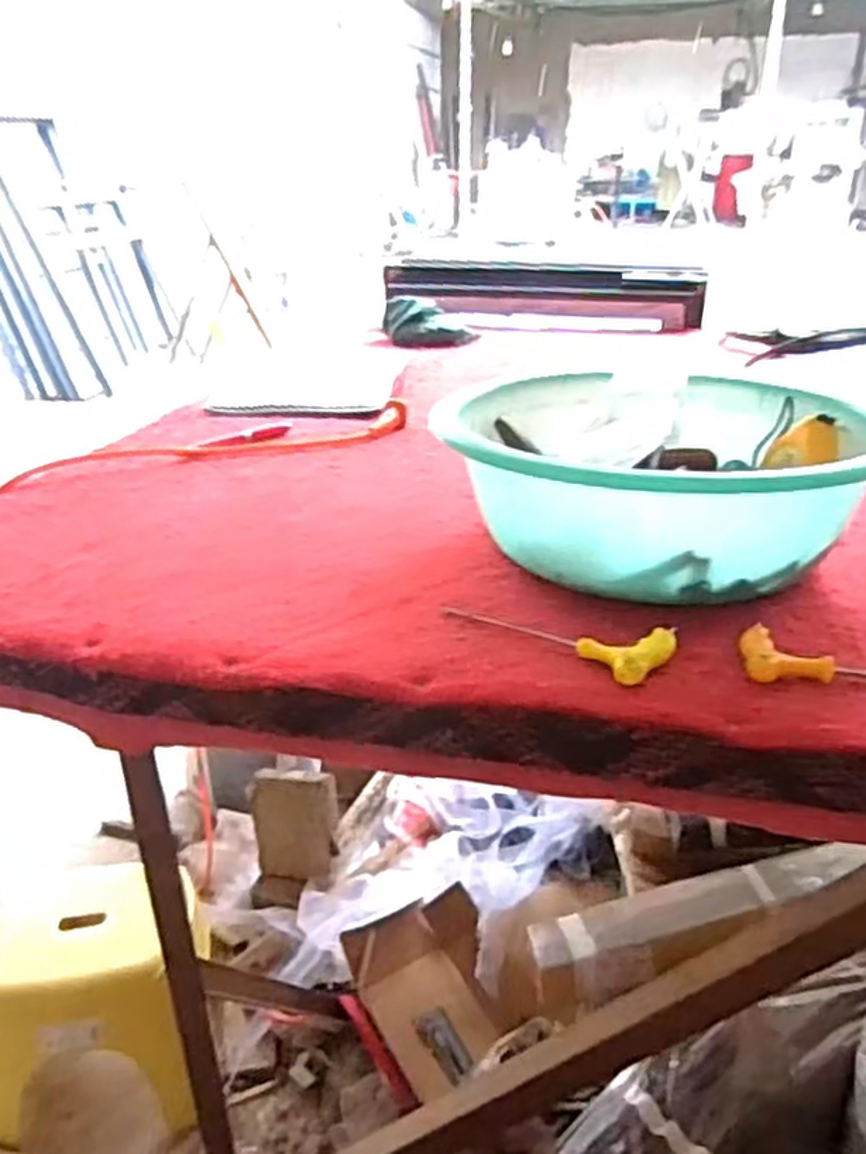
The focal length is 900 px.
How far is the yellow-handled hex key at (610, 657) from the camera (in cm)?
54.7
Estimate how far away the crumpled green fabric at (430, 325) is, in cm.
144.6
